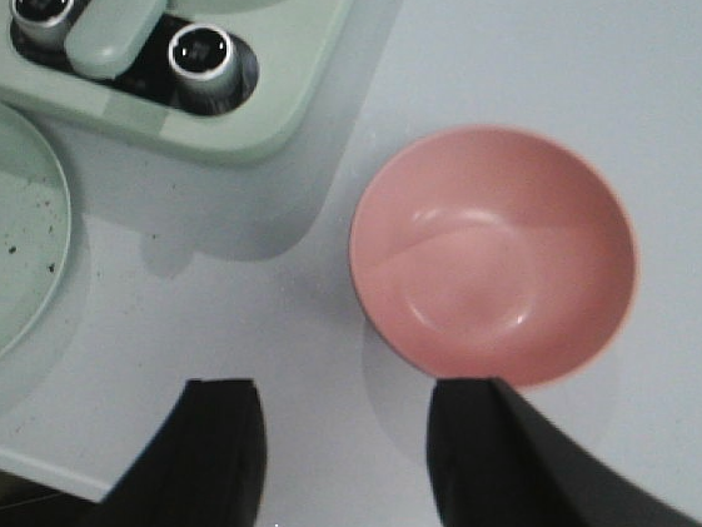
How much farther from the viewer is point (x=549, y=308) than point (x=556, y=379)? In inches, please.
Approximately 1.9 in.

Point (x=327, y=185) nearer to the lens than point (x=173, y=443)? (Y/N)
N.

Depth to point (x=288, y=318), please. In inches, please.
Approximately 13.3 in.

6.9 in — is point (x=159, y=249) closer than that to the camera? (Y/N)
N.

